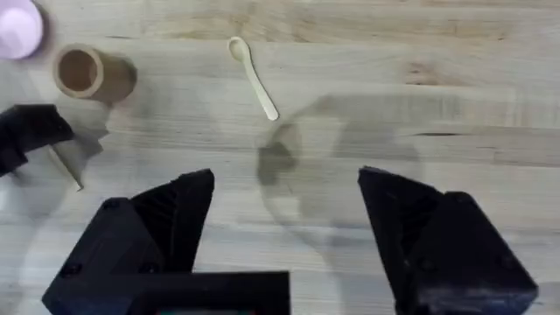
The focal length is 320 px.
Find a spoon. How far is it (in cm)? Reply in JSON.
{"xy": [252, 77], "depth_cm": 38.9}
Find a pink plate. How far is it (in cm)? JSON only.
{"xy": [17, 26], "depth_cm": 39.1}
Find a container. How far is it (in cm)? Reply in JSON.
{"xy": [83, 72], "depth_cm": 37.5}
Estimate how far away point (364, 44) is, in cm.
38.2
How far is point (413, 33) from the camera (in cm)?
37.9
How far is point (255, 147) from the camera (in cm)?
39.8
